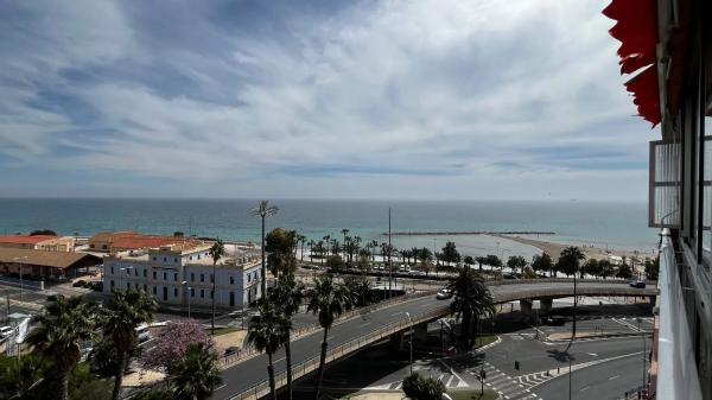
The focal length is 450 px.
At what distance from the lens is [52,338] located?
2541 centimetres

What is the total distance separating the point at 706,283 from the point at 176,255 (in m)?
76.4

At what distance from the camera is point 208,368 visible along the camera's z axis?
2681 cm

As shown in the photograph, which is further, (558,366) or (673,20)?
(558,366)

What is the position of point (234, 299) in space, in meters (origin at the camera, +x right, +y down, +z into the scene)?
(-19.01, 15.58, 69.62)

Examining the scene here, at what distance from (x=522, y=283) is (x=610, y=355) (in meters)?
26.1

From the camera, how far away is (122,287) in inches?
2953

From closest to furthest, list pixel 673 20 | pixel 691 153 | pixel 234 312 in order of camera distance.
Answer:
pixel 673 20, pixel 691 153, pixel 234 312

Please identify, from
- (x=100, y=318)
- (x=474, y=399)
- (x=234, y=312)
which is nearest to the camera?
(x=100, y=318)

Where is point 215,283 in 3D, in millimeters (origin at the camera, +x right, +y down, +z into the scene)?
(-21797, 12876, 69062)

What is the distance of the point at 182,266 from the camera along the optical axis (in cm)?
7156

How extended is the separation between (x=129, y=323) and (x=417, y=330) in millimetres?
38547

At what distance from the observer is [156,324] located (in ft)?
192

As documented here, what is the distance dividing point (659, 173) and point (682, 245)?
3642 mm

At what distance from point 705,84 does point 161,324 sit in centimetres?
6415

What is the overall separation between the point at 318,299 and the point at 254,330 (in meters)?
6.50

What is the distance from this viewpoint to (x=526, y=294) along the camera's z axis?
66.6 metres

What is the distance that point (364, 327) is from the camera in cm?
5094

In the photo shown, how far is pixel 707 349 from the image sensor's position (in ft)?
8.88

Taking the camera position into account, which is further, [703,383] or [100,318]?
[100,318]

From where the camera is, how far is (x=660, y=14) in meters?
3.15

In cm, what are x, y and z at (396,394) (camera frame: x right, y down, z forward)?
(390, 1852, 4241)

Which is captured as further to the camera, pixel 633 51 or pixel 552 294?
pixel 552 294
